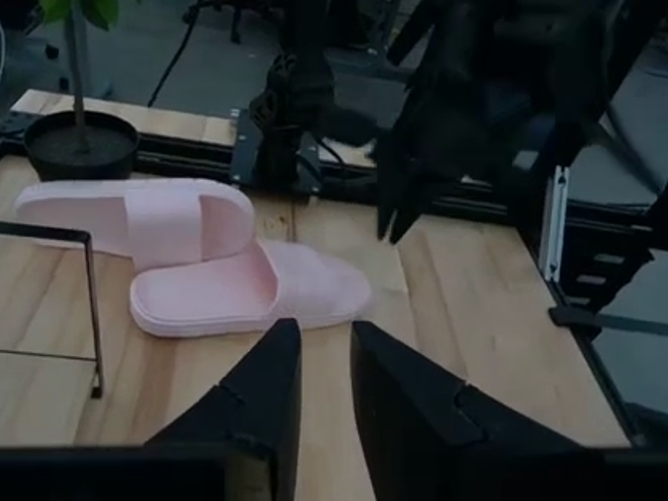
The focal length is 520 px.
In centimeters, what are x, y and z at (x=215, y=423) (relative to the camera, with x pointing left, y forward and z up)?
(1.5, 6.3, -2.2)

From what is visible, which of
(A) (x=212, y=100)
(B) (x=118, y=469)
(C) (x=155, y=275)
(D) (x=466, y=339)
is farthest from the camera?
(A) (x=212, y=100)

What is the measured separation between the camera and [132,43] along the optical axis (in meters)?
3.175

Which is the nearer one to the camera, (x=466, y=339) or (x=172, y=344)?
(x=172, y=344)

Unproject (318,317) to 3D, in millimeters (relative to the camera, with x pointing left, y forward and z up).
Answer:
(17, 546, -71)

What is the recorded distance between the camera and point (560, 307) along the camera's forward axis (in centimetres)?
66.6

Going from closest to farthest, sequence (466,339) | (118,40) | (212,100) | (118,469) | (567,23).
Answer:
(118,469) → (567,23) → (466,339) → (212,100) → (118,40)

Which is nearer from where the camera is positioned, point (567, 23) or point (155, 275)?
point (567, 23)

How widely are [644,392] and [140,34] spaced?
3360mm

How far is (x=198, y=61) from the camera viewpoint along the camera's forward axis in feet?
10.433

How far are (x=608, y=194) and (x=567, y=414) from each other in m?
2.674

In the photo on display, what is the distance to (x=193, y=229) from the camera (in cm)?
49.6

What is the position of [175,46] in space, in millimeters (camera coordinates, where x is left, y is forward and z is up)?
(1034, 3279, 1327)

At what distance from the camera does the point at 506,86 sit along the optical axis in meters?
0.387

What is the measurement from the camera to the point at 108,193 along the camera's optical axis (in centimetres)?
47.9

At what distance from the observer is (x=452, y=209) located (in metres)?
0.777

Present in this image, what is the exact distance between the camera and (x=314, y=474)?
0.425 metres

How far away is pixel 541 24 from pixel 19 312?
50.6 centimetres

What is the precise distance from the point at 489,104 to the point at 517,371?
31.0 centimetres

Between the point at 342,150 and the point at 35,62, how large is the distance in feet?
8.485

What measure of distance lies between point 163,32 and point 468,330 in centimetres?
348.8

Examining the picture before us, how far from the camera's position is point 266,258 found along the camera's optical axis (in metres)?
0.530

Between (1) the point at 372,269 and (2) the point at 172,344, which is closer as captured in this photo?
(2) the point at 172,344
